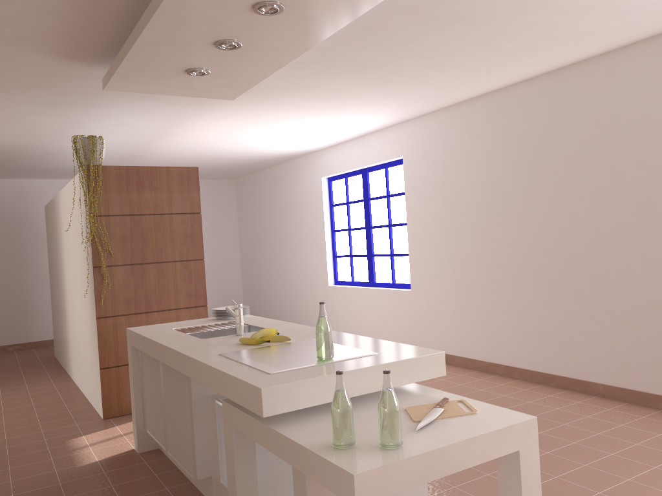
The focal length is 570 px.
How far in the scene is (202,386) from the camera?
9.33 ft

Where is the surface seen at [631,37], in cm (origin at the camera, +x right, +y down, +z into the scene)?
(198, -139, 378)

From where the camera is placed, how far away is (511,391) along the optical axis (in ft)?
14.9

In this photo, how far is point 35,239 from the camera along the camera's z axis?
27.8ft

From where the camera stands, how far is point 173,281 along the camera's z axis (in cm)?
480

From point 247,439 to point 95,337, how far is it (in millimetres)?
2731

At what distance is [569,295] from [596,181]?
897 millimetres

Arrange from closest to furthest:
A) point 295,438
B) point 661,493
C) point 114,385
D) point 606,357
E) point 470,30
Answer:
point 295,438
point 661,493
point 470,30
point 606,357
point 114,385

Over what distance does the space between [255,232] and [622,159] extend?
6.43 m

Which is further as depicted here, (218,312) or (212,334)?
(218,312)

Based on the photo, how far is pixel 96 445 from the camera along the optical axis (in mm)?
3895

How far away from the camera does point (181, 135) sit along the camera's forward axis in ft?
19.7

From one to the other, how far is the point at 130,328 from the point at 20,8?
6.41ft

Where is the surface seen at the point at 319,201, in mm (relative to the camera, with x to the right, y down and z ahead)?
(-151, -626, 7653)

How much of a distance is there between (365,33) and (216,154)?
430 cm

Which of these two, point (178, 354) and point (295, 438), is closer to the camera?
point (295, 438)

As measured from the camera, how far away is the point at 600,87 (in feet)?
13.6

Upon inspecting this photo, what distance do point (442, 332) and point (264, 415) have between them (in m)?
4.04

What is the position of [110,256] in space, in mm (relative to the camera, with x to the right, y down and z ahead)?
(-1747, 64, 4551)

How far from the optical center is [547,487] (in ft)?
9.27

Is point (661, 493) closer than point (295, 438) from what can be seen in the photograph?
No

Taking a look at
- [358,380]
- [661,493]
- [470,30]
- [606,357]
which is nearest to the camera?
[358,380]

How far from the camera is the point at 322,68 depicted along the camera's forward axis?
4.03 m
